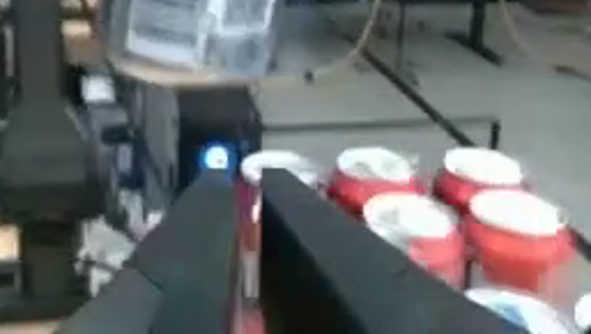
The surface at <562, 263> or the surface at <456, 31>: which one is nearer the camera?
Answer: The surface at <562, 263>.
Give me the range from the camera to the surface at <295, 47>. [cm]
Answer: 461 cm.
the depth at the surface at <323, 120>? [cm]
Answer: 356 cm.
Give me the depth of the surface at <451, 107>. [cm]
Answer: 377 cm.
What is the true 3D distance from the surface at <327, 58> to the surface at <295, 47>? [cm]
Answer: 26 cm.
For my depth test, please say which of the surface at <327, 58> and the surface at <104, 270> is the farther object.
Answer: The surface at <327, 58>.
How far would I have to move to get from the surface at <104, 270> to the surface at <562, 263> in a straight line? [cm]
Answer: 37 cm.
